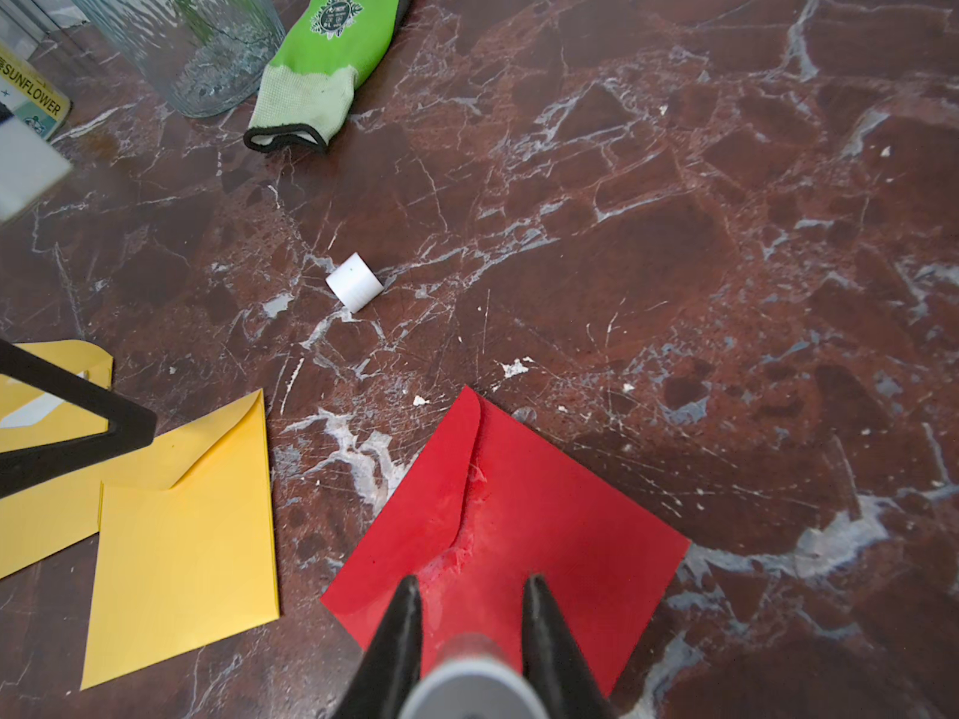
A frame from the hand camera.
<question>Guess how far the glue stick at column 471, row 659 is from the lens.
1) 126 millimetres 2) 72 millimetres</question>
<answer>2</answer>
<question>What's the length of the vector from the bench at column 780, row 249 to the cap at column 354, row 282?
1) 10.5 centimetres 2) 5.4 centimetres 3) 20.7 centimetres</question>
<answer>3</answer>
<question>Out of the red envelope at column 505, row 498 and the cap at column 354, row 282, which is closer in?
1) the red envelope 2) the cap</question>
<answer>1</answer>
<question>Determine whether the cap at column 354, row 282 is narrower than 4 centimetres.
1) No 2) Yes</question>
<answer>2</answer>
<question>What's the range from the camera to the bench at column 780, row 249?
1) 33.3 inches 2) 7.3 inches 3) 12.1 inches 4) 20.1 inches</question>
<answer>2</answer>
